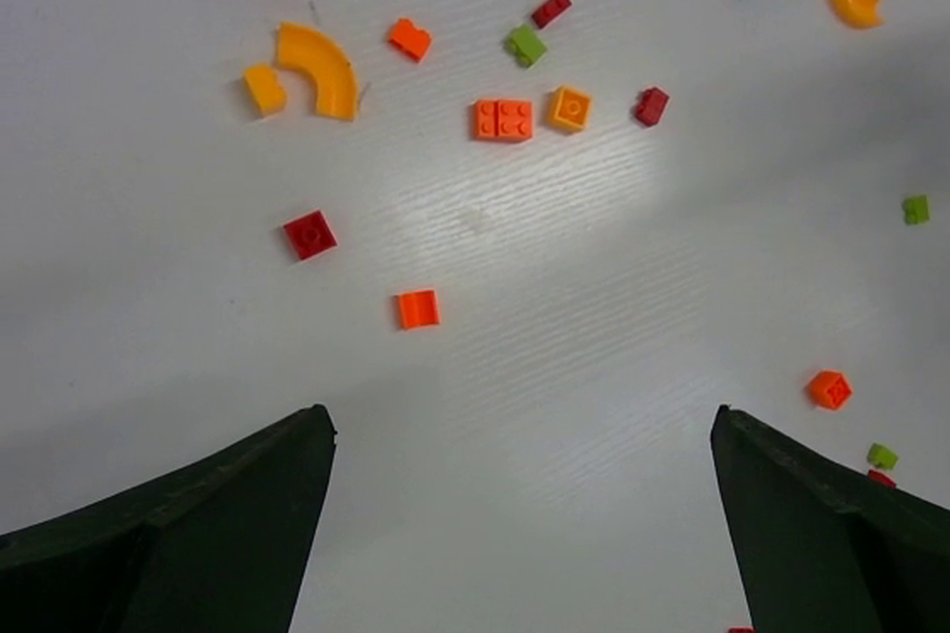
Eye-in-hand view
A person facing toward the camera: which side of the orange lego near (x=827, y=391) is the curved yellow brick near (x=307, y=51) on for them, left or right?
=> right
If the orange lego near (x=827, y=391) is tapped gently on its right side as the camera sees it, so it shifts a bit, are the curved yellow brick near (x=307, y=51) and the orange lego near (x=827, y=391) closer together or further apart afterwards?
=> closer together
